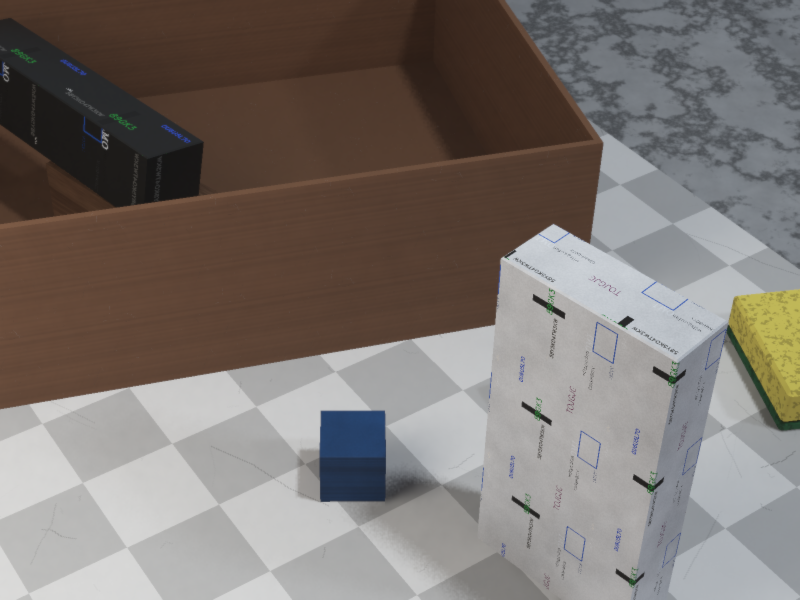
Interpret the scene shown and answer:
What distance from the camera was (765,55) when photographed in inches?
100.82

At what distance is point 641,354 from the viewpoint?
562mm

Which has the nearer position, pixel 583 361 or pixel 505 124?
pixel 583 361

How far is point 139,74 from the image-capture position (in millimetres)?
1004

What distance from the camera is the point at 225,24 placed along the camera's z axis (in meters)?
0.998

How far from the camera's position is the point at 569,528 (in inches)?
25.63

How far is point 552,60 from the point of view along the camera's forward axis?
99.67 inches

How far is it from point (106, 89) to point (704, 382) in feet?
1.424

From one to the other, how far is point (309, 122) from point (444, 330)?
0.777ft

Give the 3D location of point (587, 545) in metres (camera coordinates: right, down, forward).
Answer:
(0.086, 0.112, 0.647)

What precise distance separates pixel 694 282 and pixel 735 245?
0.164 feet

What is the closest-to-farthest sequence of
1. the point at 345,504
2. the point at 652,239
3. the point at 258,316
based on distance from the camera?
the point at 345,504 < the point at 258,316 < the point at 652,239

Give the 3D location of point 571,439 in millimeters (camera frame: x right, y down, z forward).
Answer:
(75, 61, 619)

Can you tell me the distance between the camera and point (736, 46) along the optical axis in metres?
2.584

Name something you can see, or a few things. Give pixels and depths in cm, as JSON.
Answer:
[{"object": "block", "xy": [352, 456], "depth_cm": 70.8}]

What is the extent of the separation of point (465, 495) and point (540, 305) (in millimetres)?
175

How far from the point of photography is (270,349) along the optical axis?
80.2cm

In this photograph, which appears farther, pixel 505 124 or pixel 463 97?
pixel 463 97
